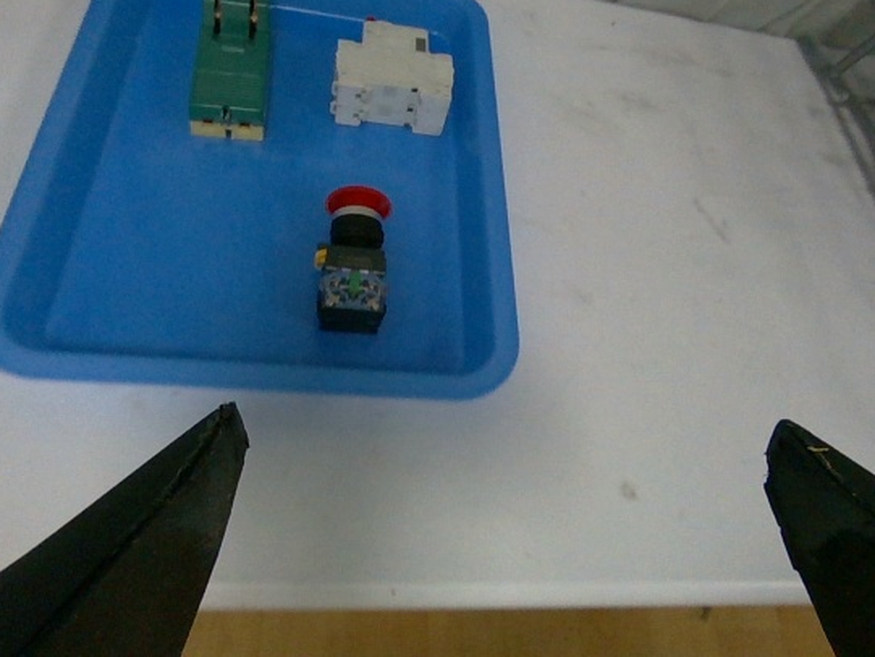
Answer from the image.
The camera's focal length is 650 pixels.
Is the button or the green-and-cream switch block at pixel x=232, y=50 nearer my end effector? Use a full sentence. Considering the button and the green-and-cream switch block at pixel x=232, y=50, the one nearest the gripper tips turns out to be the button.
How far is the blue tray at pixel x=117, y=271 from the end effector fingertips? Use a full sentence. The blue tray sits 0.306m from the gripper's fingertips.
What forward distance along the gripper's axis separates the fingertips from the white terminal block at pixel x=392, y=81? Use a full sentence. The remaining forward travel before the fingers are even with the white terminal block at pixel x=392, y=81 is 0.338m.
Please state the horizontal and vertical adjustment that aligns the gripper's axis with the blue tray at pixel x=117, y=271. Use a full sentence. The sideways and vertical offset from the gripper's axis to the blue tray at pixel x=117, y=271 is 0.181m to the left and 0.101m down.
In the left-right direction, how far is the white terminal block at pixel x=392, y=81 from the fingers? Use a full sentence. Lining my fingers up with the white terminal block at pixel x=392, y=81 takes a sideways move of 0.037m to the left.
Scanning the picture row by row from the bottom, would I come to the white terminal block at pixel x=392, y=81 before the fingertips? No.
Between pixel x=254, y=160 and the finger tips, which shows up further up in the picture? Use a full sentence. In the picture, pixel x=254, y=160 appears further up.
